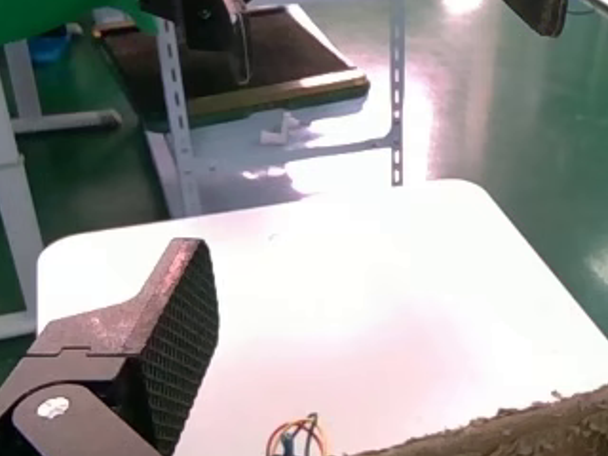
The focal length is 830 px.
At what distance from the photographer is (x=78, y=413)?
103mm

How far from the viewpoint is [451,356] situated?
83.1 centimetres

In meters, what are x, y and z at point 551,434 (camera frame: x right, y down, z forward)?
(0.137, 0.114, 0.443)

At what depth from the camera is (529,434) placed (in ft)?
1.437

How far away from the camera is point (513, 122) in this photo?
9.077 ft

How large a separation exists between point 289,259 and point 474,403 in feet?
1.007

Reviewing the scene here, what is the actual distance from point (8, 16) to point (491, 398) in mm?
1184

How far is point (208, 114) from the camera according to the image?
2011 mm

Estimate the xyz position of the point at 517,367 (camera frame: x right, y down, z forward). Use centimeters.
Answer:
(21.4, 13.9, 80.6)

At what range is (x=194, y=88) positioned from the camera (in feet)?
6.789

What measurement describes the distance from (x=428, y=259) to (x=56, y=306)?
417mm

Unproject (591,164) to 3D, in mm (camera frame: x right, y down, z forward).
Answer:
(907, -200, 2506)

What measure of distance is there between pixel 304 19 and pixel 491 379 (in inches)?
67.91

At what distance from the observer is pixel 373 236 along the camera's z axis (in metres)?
1.015

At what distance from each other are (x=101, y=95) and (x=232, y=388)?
230.2cm

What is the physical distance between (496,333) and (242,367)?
0.861ft

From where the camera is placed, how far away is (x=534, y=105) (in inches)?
112.88

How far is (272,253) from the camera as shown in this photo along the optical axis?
1005 mm
